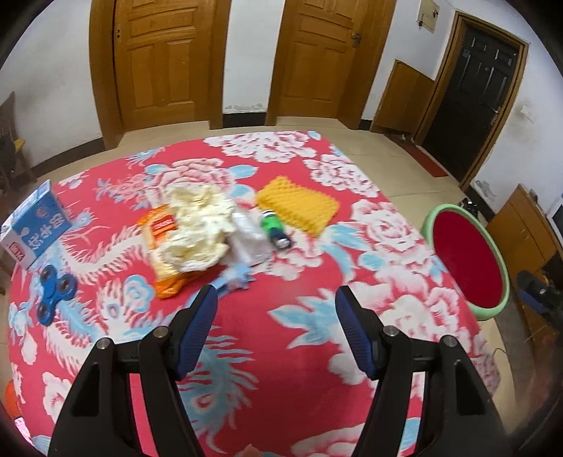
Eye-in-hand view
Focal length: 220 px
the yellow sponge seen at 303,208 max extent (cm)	8
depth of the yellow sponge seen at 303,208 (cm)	23
